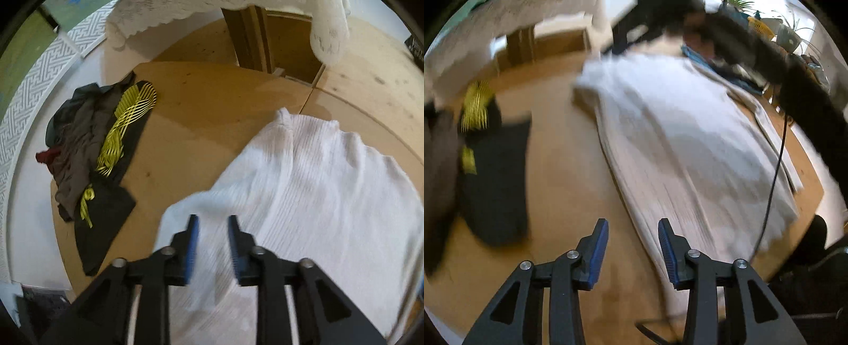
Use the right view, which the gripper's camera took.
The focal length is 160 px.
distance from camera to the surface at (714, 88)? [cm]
36.8 centimeters
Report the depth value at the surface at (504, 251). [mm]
131 millimeters
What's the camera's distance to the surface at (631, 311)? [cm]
12.6 centimeters
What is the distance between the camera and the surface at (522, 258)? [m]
0.132 meters
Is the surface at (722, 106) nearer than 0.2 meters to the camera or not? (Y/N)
N
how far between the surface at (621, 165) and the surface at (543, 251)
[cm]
14.2 centimeters
